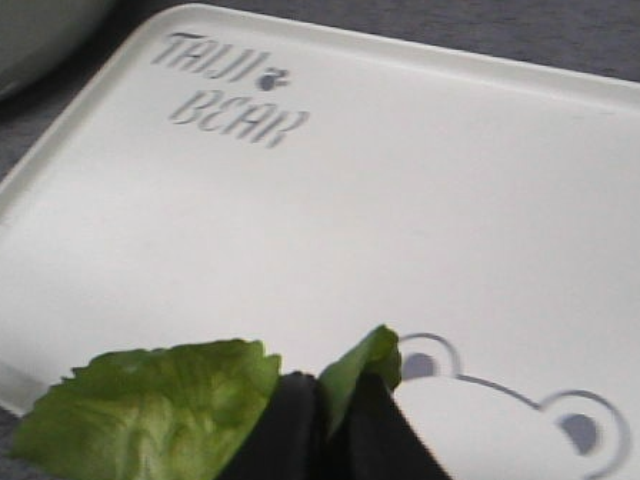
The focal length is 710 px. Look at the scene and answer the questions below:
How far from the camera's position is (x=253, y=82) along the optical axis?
42.9 cm

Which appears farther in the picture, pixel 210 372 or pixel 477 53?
pixel 477 53

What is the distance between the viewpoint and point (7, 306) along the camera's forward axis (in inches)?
14.70

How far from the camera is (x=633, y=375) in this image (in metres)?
0.277

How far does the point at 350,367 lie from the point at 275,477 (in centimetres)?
3.3

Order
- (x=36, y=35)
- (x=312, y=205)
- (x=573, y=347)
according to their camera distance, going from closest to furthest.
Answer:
(x=573, y=347), (x=312, y=205), (x=36, y=35)

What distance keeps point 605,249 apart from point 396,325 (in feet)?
0.318

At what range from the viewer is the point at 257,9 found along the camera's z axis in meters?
0.473

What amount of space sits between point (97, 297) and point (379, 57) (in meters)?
0.206

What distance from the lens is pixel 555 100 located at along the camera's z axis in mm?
364

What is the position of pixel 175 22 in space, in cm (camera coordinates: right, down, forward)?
(-9.6, -14.4, 47.7)

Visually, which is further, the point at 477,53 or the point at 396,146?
the point at 477,53

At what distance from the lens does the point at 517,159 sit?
0.349 meters

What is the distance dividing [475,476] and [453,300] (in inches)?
3.05

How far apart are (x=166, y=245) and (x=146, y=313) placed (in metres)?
0.041

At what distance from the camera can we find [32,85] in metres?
0.484

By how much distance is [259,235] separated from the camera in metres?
0.361

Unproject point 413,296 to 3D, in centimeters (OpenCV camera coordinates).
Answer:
(4.3, 2.6, 32.1)

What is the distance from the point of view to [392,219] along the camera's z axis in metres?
0.347

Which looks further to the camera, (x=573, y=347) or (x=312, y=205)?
(x=312, y=205)

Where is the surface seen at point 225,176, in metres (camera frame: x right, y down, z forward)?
(-0.052, -0.035, 0.390)

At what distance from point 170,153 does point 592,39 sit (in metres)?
0.243

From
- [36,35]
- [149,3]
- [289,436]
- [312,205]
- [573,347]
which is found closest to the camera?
[289,436]
